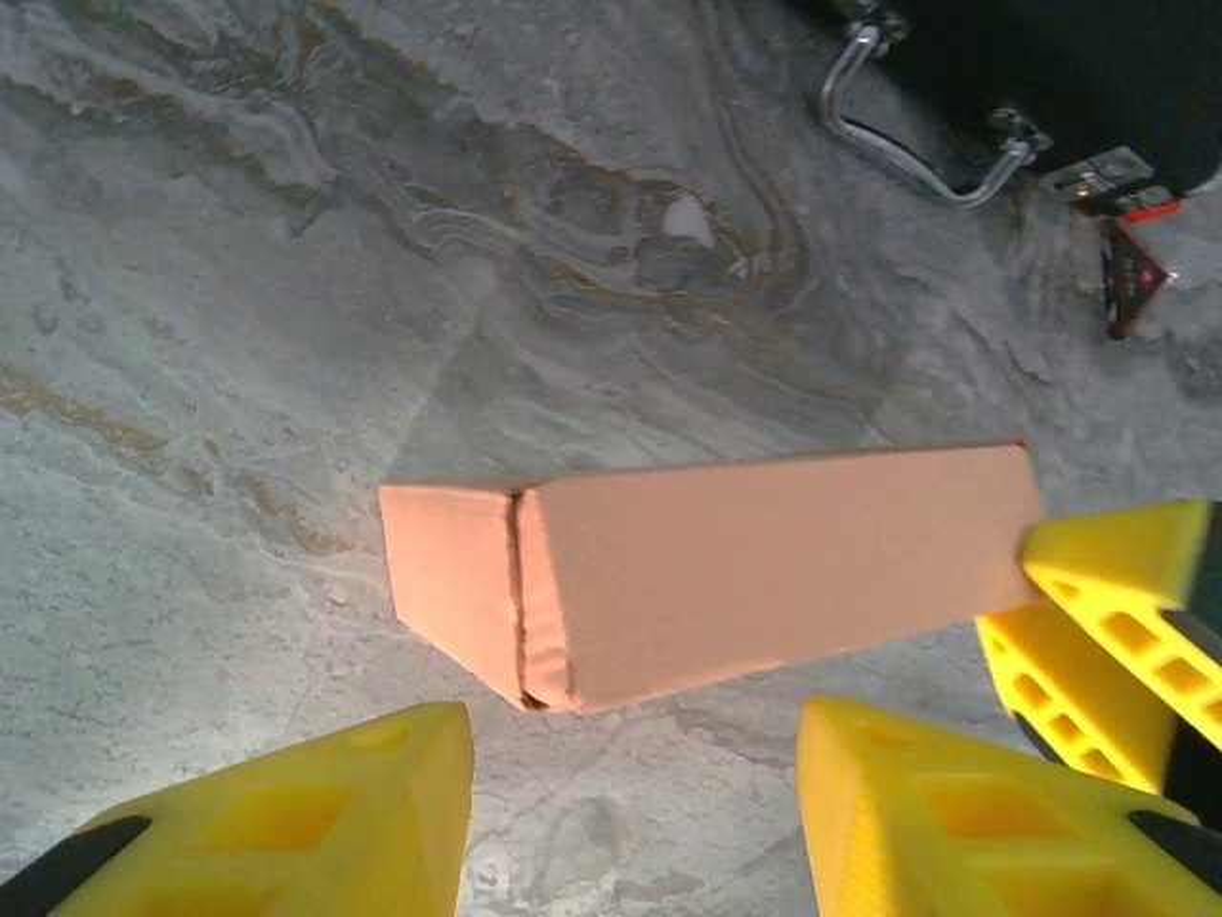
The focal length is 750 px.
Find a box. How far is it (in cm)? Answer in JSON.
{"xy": [600, 591], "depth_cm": 13.4}
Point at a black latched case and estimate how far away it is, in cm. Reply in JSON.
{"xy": [1104, 86], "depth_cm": 29.8}
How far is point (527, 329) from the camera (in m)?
0.242
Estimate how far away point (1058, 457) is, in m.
0.382
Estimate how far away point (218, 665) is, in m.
0.198
